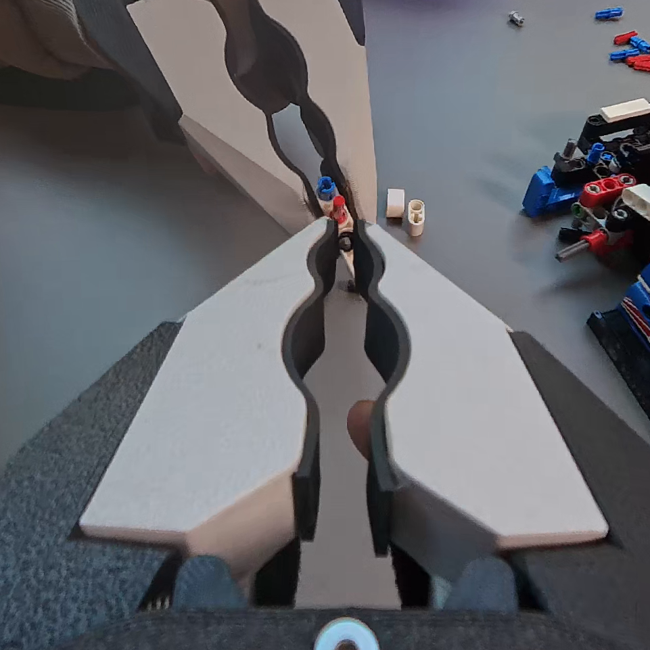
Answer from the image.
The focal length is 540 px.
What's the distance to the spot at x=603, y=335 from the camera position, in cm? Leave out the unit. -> 21.0
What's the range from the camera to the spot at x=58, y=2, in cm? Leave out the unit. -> 23.1
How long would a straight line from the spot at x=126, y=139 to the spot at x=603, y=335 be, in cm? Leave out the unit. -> 24.8
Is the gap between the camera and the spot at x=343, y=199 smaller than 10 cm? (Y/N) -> N
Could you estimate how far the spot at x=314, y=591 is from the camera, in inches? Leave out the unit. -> 7.1
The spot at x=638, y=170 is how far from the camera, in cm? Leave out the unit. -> 22.5
